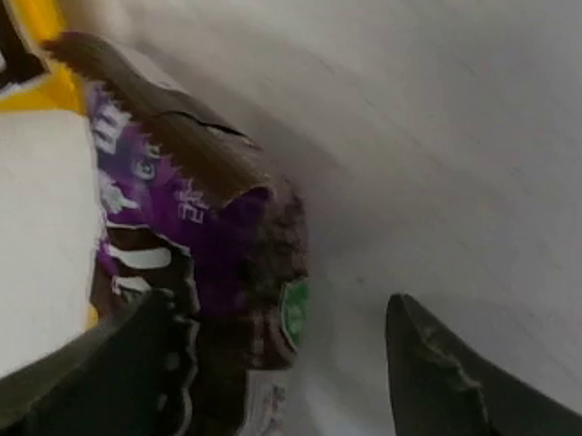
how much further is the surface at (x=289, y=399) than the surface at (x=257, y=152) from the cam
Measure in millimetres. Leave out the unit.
37
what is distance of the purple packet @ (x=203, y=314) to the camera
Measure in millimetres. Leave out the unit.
128
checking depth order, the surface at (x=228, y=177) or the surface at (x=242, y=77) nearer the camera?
surface at (x=228, y=177)
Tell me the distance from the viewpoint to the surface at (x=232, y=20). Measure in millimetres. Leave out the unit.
145
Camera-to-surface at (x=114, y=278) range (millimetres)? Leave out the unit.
136
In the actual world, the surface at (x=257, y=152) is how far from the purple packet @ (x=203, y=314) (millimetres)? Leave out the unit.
31
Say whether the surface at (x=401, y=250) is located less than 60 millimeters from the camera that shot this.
no
